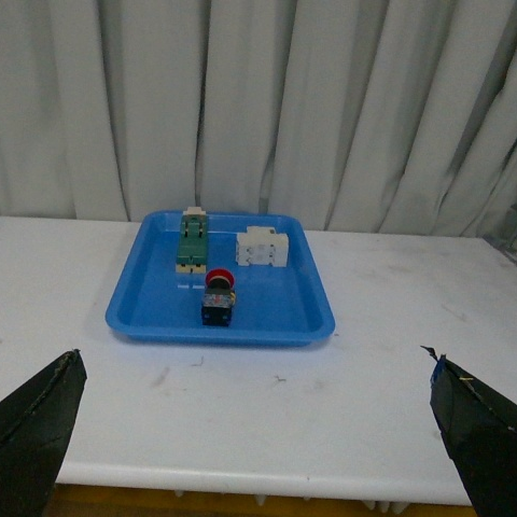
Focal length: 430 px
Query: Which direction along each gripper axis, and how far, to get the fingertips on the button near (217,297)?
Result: Left 4 millimeters, down 220 millimeters and forward 346 millimeters
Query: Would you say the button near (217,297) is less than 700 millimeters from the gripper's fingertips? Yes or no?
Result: Yes
